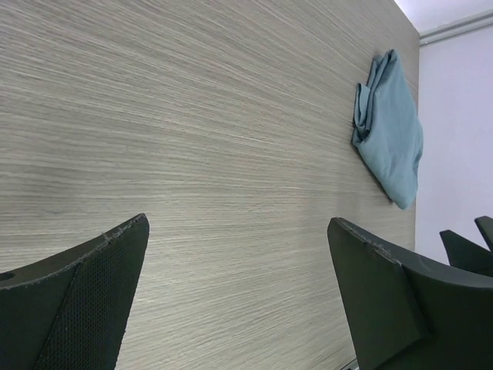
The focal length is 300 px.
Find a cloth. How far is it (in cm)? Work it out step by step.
Pixel: (387, 135)
Opposite edges: (368, 78), (410, 205)
Apparent span = sqrt((410 - 368)^2 + (205 - 78)^2) = 134 px
Actual span: about 26.7 cm
Depth = focal length * actual span / apparent span = 300 * 26.7 / 134 = 59.8 cm
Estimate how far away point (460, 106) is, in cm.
72.3
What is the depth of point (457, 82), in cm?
73.1
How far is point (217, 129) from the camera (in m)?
0.306
